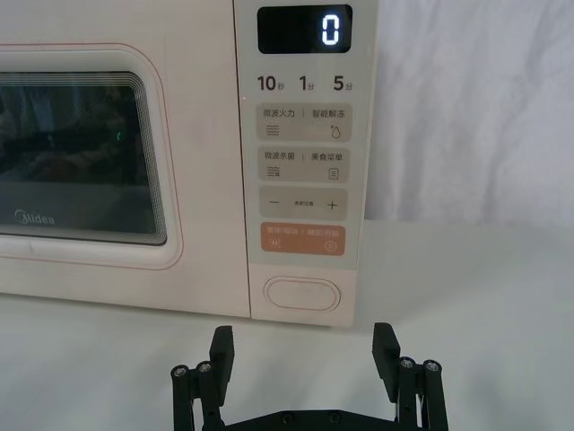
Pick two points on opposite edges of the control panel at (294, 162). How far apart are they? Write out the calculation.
Actual span ≈ 7.9 cm
Opposite edges: (243, 162), (367, 162)
Span in the image = 367 - 243 = 124 px
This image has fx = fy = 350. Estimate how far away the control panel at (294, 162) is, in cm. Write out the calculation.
Depth = focal length × actual span / span in the image = 350 × 7.9 / 124 = 22.3 cm
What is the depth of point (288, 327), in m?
0.294
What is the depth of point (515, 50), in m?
0.453
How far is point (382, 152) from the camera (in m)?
0.526
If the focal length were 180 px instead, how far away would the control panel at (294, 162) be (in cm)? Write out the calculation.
Depth = focal length × actual span / span in the image = 180 × 7.9 / 124 = 11.5 cm
